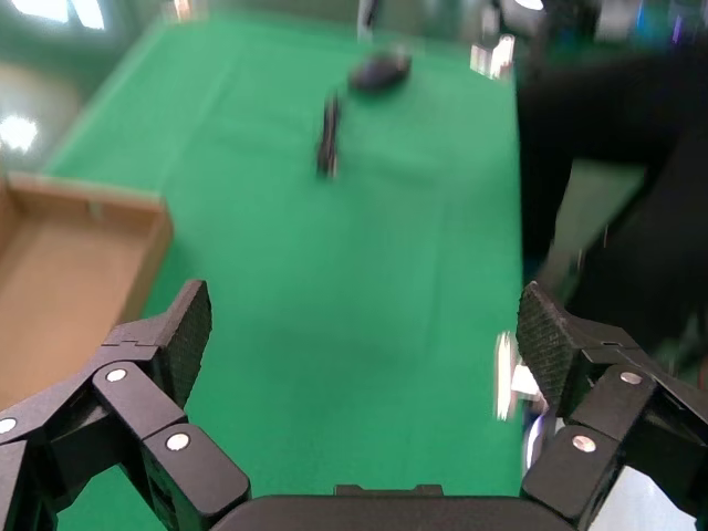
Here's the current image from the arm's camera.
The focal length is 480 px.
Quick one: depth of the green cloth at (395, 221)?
approximately 22.9in
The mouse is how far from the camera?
approximately 27.6in
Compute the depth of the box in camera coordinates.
approximately 20.2in
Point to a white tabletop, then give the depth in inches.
not found
